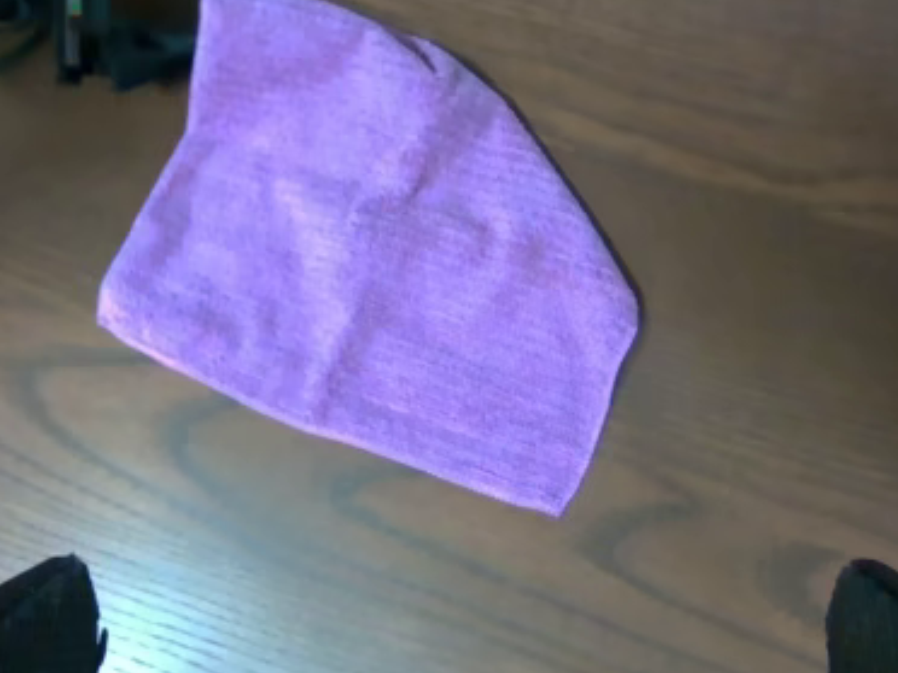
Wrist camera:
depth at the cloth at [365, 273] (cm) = 43.5
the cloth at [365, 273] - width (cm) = 28.0
